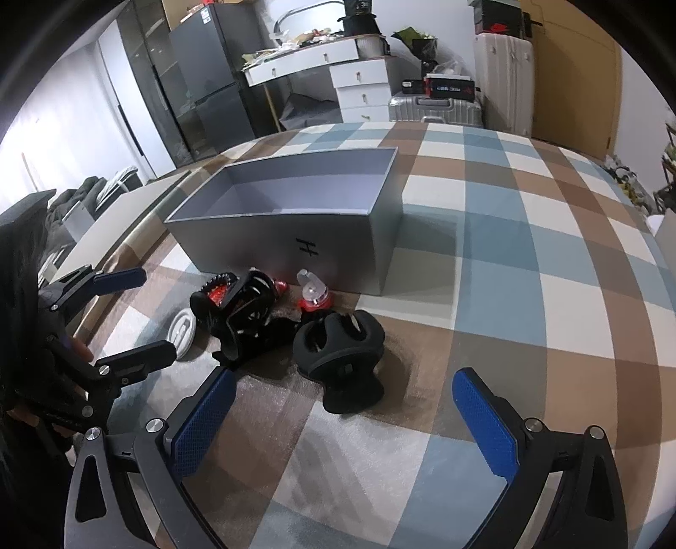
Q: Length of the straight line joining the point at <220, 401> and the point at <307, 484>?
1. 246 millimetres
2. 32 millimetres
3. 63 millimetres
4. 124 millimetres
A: 3. 63 millimetres
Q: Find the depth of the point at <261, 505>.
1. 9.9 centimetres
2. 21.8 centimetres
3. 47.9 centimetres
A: 1. 9.9 centimetres
